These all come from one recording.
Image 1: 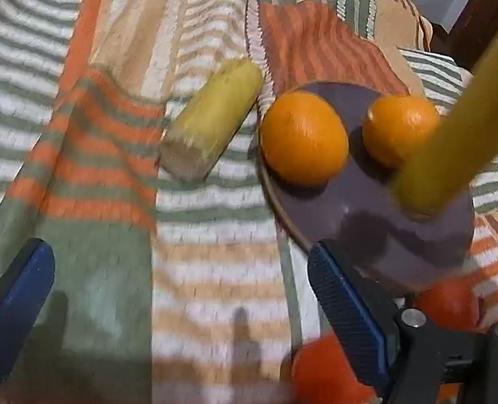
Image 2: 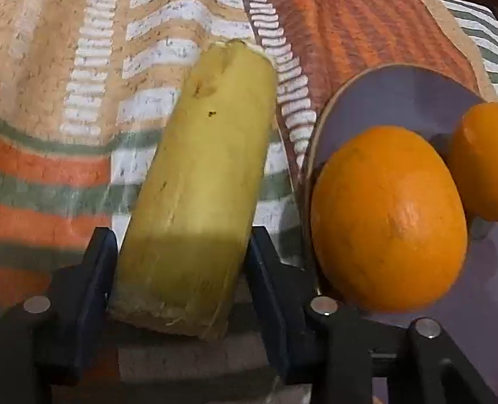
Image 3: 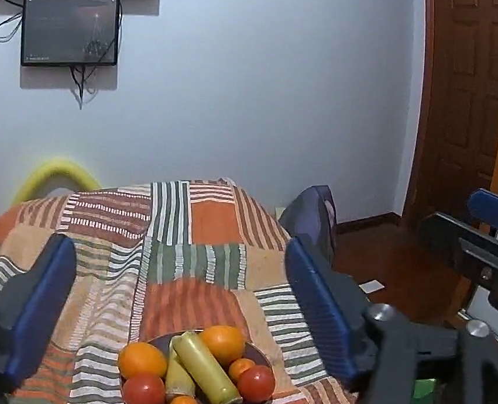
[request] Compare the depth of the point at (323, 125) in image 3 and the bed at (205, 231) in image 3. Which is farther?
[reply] point at (323, 125) in image 3
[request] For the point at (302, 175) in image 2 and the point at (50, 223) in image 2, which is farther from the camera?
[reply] point at (302, 175) in image 2
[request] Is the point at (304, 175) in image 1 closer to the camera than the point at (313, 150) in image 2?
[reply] No
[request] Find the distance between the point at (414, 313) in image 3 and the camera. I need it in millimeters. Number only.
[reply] 1554
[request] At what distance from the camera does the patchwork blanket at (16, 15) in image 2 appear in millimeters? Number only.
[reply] 109
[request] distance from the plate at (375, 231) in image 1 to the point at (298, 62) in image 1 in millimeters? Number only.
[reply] 175
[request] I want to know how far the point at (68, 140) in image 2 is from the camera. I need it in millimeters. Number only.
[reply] 125
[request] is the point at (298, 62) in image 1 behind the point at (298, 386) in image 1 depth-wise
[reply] Yes
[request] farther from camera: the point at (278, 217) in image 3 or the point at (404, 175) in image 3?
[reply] point at (404, 175) in image 3
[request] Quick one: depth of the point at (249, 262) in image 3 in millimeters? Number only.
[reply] 743
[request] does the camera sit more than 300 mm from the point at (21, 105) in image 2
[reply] No
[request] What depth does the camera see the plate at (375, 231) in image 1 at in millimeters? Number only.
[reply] 249
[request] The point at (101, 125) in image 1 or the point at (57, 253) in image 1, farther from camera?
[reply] point at (101, 125) in image 1
